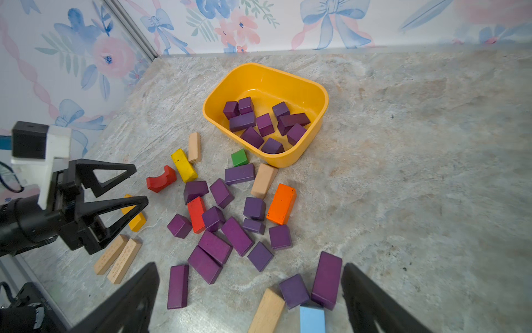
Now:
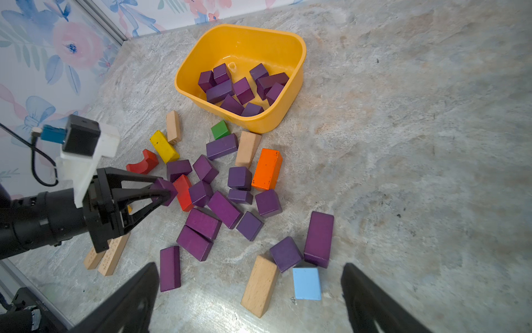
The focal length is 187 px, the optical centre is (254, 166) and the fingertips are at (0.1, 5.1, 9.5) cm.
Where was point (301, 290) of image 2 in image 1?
[307, 330]
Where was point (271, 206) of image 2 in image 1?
[284, 242]
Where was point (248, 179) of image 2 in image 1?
[263, 210]
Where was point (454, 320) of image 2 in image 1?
out of view
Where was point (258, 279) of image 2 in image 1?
[265, 312]
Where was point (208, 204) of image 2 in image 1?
[221, 228]
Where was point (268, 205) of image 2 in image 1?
[281, 240]
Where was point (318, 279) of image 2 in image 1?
[324, 321]
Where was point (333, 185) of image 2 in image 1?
[343, 229]
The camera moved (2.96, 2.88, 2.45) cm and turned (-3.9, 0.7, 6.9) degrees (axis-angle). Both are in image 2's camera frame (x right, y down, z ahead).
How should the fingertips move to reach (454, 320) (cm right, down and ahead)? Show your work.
Same point in image 1: out of view, so can't triangulate
Depth by eye ≈ 20.4 cm
Right of the camera ≈ 21.9 cm
Down from the camera ≈ 15.6 cm
Offset = (right, down, depth) - fingertips = (21.9, 15.6, 20.4) - (0.1, 5.1, 9.5) = (21.8, 10.5, 10.9) cm
Is that point where the fingertips would close? no
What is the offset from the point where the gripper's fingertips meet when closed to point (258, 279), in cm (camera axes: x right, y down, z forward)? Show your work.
Same point in image 1: (265, 312)
Lens distortion: small
Corrected for the turn = (265, 312) rotated by (3.9, -0.7, -6.9) degrees = (278, 290)
Shift in x = 278 - 258 = 20 px
Pixels from centre = 278 - 254 = 24 px
Depth = (focal length * move right - pixels from centre * move ahead) / shift = (187 * 2.96 - 24 * 2.45) / 20 = (553.52 - 58.8) / 20 = 494.72 / 20 = 24.7 cm
Right of the camera ≈ 0.5 cm
Down from the camera ≈ 13.8 cm
Offset = (right, down, depth) - fingertips = (0.5, 13.8, 24.7) - (0.1, 5.1, 9.5) = (0.4, 8.7, 15.2) cm
Is that point where the fingertips would close? no
